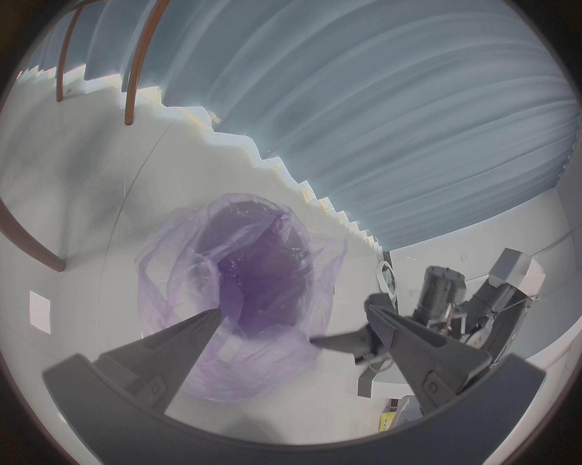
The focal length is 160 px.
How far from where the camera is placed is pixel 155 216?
305 mm

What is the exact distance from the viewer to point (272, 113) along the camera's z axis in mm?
481

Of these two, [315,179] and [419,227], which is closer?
[315,179]

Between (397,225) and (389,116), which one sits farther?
(397,225)

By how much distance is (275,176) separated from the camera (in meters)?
0.702

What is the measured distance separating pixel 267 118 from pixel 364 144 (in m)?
0.380

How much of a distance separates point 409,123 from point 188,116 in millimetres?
807

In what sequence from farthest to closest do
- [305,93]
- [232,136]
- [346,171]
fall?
[346,171]
[232,136]
[305,93]

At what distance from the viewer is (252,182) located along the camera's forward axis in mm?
581

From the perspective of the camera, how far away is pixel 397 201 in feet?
2.856

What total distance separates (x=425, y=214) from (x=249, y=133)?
1.272 metres

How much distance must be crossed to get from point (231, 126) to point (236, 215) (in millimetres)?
452

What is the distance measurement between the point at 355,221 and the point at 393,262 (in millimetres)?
1062

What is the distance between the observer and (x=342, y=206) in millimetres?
968

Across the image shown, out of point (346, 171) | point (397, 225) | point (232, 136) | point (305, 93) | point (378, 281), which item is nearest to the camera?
point (305, 93)

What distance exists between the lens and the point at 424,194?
2.523ft

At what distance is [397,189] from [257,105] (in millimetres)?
822

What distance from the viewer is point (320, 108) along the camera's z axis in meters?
0.411

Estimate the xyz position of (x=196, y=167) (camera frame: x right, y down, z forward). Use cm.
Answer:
(-29.2, -20.3, 41.9)

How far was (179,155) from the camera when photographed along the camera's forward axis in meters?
0.381

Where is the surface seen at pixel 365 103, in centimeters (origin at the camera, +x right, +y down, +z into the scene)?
(26.4, -46.5, 42.6)

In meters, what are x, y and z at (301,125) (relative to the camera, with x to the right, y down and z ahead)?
(0.033, -0.364, 0.465)

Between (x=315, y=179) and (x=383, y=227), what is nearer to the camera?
(x=315, y=179)
